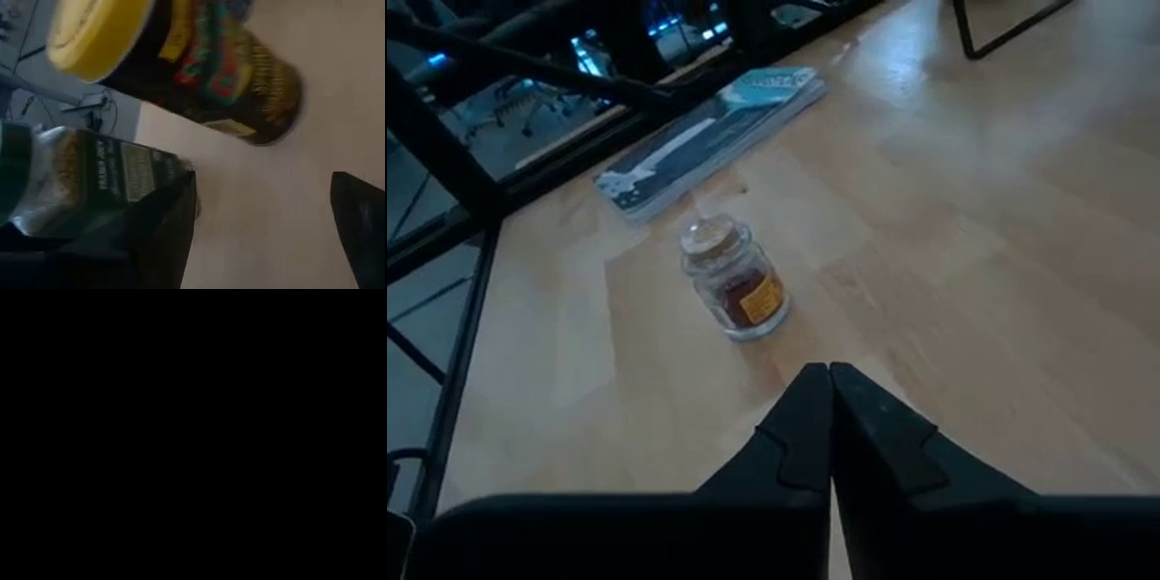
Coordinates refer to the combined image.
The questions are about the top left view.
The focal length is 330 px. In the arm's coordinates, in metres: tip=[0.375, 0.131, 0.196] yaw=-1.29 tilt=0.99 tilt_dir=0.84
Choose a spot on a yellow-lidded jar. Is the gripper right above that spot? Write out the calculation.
Yellow-lidded jar: pixel (168, 37)
Where the gripper would land: (329, 209)
Error right in the image ≈ -0.007 m
Error up in the image ≈ 0.040 m
Image right, in the arm's axes = (cos(yaw), sin(yaw)) = (cos(-1.29), sin(-1.29)) = (0.277, -0.961)
Image up, in the arm's axes = (-sin(yaw), cos(yaw)) = (0.961, 0.277)
Move = error right × image right + error up × image up = -0.007 × (0.277, -0.961) + 0.040 × (0.961, 0.277) = (0.037, 0.018) m
Goal = tip + move = (0.375, 0.131) + (0.037, 0.018) = (0.412, 0.149) m
Distance to move = √(0.037² + 0.018²) = 0.041 m
Lined up (within 0.02 m)? 0.041 ≥ 0.02, so no
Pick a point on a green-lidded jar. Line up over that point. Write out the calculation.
Green-lidded jar: pixel (47, 182)
Where the gripper would land: (329, 209)
Error right in the image ≈ -0.080 m
Error up in the image ≈ 0.007 m
Image right, in the arm's axes = (cos(yaw), sin(yaw)) = (cos(-1.29), sin(-1.29)) = (0.277, -0.961)
Image up, in the arm's axes = (-sin(yaw), cos(yaw)) = (0.961, 0.277)
Move = error right × image right + error up × image up = -0.080 × (0.277, -0.961) + 0.007 × (0.961, 0.277) = (-0.015, 0.079) m
Goal = tip + move = (0.375, 0.131) + (-0.015, 0.079) = (0.360, 0.210) m
Distance to move = √((-0.015)² + 0.079²) = 0.080 m
Lined up already (within 0.02 m)? 0.080 ≥ 0.02, so no
